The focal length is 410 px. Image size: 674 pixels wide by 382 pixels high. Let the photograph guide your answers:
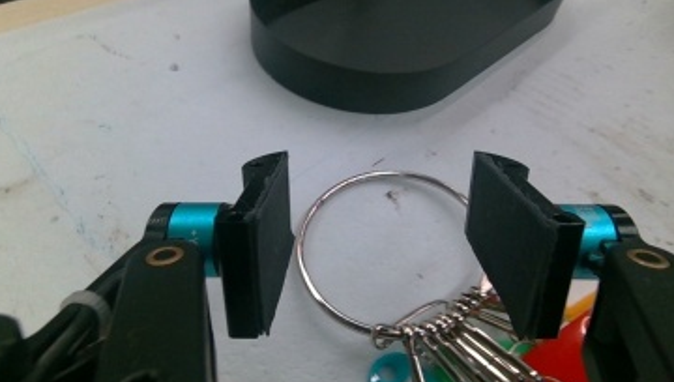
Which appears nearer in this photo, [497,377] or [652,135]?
[497,377]

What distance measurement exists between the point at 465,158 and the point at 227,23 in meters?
0.189

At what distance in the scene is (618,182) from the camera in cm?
22.5

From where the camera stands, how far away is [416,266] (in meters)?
0.181

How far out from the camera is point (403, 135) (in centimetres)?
23.1

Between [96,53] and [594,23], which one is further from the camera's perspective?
[594,23]

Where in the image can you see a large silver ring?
(373, 236)

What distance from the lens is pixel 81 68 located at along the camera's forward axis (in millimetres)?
241

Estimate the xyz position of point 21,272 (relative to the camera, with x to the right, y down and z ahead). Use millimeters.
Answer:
(-125, 32, 164)

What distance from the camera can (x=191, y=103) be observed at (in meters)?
0.231

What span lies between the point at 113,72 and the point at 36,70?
0.042 m

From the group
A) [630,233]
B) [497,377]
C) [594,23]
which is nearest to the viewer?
[630,233]

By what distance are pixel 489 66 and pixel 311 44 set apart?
0.411 ft

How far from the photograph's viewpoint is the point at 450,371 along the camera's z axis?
144 millimetres

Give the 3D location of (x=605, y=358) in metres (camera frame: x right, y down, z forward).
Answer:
(0.047, 0.029, 0.070)

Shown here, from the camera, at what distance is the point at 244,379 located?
0.484 feet

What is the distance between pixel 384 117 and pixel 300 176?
0.068 meters

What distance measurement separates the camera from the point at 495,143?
9.24 inches
